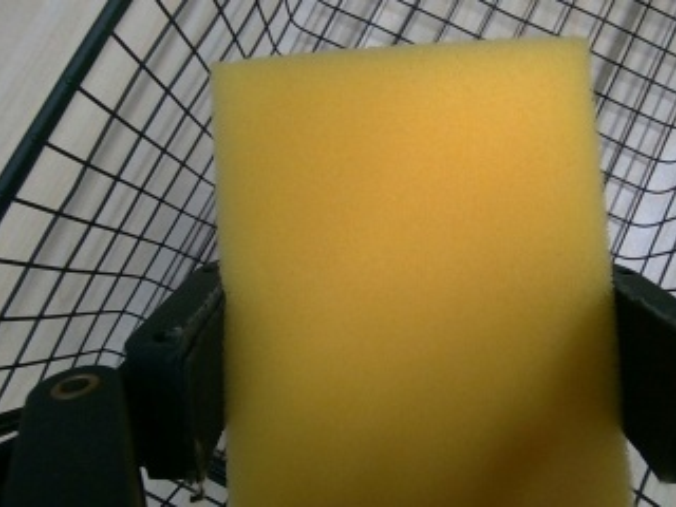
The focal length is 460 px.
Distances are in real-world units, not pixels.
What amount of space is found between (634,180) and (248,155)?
0.148 metres

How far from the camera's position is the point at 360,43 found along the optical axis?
169mm

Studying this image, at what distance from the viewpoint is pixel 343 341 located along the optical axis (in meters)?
0.075

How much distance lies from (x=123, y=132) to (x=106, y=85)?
20 millimetres

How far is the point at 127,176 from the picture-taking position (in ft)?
0.548

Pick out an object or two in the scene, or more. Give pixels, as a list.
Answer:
- yellow sponge (410,286)

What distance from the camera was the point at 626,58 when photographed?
164 mm

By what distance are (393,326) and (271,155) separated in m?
0.034

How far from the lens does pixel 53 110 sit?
3.65 inches

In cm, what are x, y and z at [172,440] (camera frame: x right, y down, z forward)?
(-2.4, 2.8, 6.9)

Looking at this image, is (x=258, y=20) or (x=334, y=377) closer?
(x=334, y=377)

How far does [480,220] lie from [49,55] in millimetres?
179

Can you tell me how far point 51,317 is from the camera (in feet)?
0.391

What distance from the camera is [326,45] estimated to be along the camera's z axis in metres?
0.170

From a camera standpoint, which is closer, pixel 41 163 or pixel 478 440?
pixel 478 440

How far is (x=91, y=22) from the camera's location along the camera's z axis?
0.580 feet

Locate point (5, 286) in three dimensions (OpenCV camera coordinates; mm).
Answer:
(-115, 11, 165)
